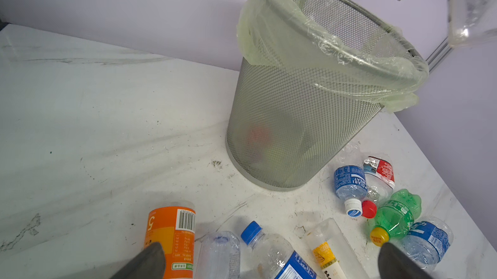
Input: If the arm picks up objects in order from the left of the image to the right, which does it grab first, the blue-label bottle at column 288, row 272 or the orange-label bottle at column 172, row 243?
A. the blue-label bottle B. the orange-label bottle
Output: B
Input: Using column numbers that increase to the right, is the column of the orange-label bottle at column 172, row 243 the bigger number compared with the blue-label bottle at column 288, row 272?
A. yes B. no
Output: B
